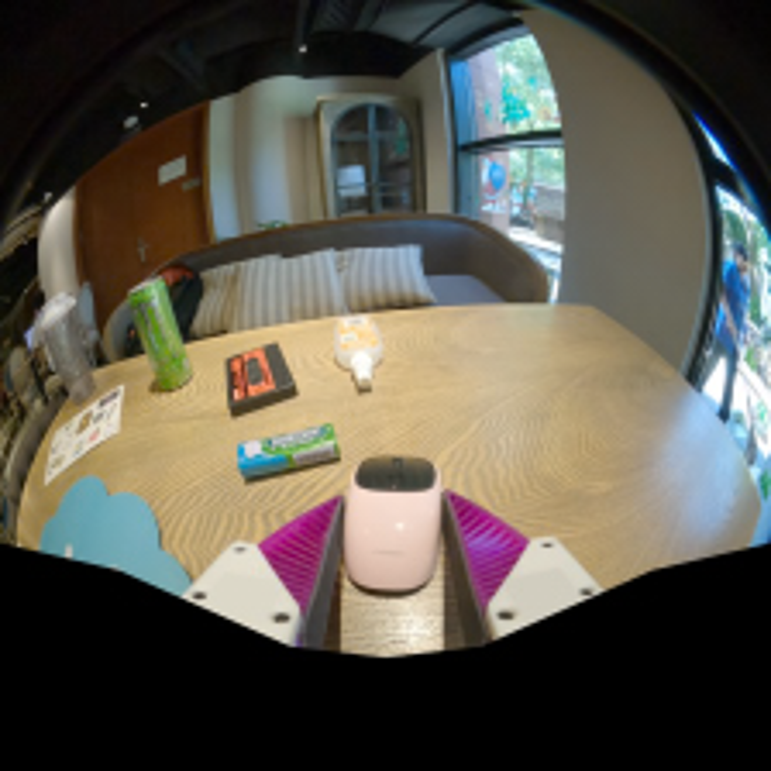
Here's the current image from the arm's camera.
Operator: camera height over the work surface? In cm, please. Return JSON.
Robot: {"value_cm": 18.9}
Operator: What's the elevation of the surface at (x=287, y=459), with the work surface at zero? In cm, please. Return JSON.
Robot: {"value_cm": 1.6}
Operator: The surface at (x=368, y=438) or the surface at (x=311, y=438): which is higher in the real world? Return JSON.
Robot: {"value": "surface at (x=311, y=438)"}
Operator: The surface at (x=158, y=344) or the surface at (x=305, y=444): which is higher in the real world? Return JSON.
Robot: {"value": "surface at (x=158, y=344)"}
